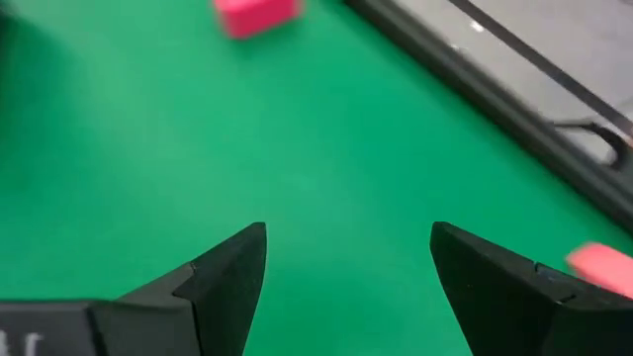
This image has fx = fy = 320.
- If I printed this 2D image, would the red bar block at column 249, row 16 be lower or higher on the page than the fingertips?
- Higher.
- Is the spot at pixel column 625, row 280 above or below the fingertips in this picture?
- Below.
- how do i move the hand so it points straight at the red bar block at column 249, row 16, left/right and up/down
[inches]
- 2.5 in left and 3.4 in up.
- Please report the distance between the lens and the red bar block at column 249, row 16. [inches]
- 9.4 in.
